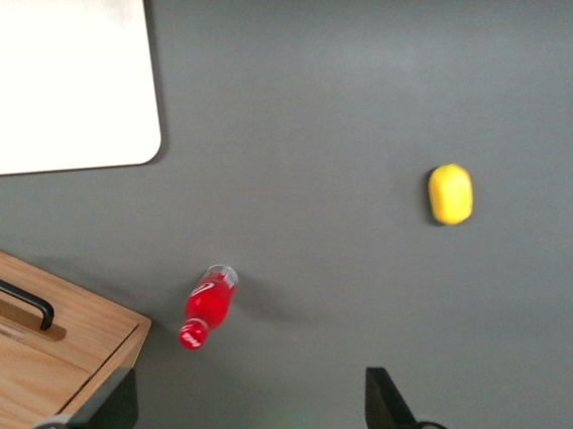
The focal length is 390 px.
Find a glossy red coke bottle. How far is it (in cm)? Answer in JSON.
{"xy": [209, 301], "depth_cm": 46.8}
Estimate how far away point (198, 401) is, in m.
0.634
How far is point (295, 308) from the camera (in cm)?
59.6
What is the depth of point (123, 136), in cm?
53.8
